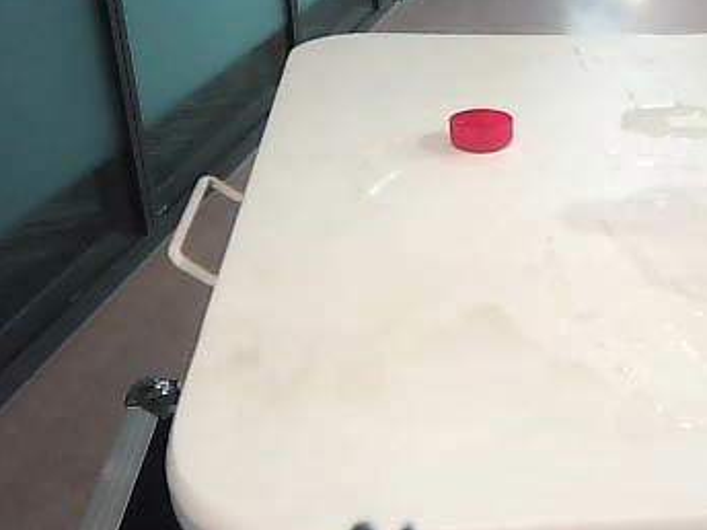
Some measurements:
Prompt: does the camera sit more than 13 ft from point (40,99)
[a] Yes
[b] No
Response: b

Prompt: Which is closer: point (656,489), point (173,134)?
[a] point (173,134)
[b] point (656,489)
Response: b

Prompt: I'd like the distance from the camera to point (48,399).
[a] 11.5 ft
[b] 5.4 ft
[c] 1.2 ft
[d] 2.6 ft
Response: b

